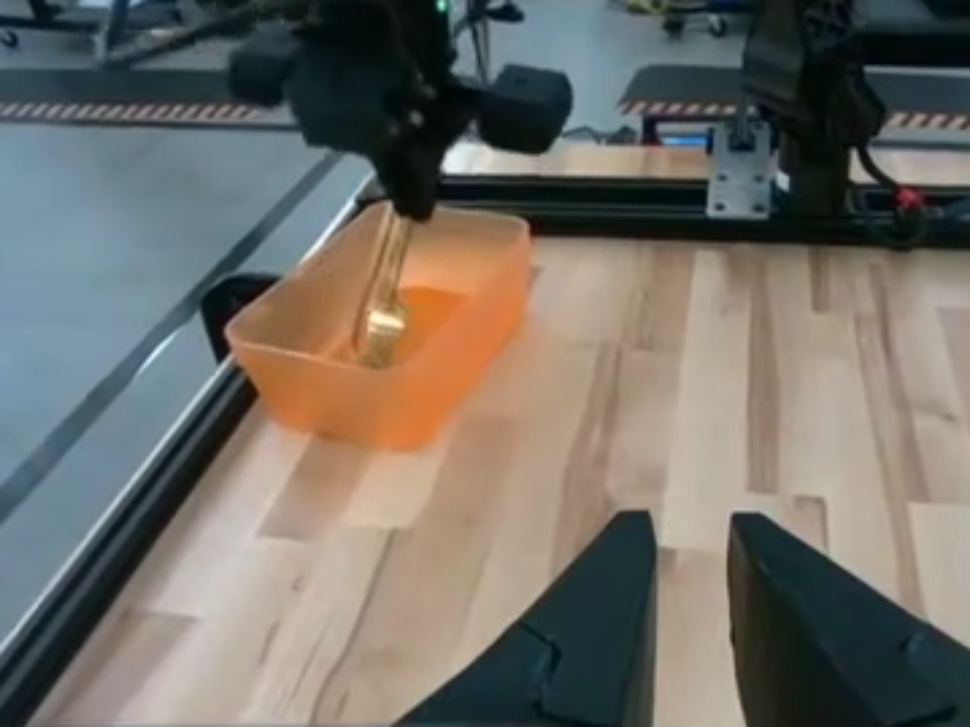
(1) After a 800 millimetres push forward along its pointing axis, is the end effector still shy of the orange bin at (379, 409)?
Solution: nope
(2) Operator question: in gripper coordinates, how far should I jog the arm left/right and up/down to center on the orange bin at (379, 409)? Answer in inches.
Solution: left by 5.7 inches and down by 4.9 inches
